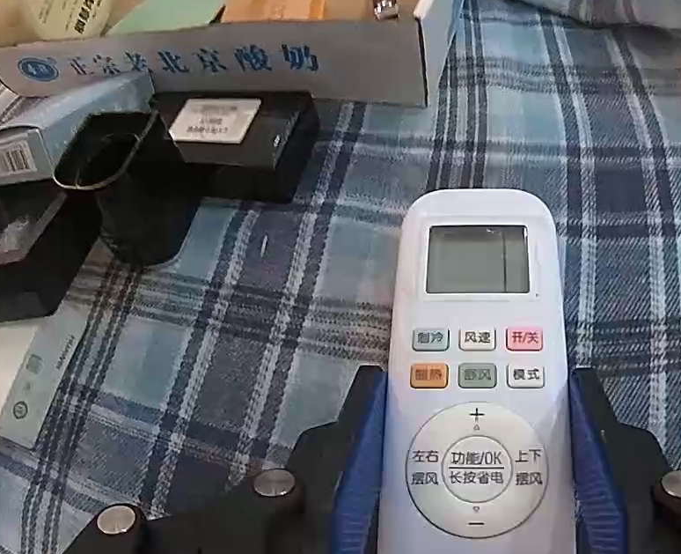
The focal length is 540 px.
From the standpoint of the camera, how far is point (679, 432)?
0.111m

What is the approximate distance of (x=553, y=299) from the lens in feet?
0.390

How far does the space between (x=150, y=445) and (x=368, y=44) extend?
137 mm

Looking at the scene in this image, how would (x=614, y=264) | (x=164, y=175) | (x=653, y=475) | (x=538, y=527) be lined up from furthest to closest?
(x=164, y=175), (x=614, y=264), (x=538, y=527), (x=653, y=475)

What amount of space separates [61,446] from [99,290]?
0.054 metres

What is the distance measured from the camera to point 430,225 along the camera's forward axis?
0.449 feet

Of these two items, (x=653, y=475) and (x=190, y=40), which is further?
(x=190, y=40)

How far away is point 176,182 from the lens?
166 millimetres

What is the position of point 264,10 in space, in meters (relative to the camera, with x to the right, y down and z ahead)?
(-0.035, -0.104, 0.197)

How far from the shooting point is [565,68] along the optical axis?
179mm

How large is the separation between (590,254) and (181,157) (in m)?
0.129

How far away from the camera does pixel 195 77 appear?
19.8cm

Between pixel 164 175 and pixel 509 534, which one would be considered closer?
pixel 509 534

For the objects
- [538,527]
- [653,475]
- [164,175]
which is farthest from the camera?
[164,175]

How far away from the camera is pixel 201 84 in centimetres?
20.1

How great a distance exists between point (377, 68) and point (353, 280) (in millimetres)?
71

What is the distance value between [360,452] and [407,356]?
32mm

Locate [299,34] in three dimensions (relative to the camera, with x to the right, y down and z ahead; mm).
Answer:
(-16, -77, 163)

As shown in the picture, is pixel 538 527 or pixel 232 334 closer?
pixel 538 527

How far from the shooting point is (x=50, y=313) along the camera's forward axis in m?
0.145

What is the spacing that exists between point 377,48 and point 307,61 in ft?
0.087

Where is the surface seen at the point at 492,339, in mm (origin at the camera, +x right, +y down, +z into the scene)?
(34, 14, 117)

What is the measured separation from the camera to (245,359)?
0.150 m
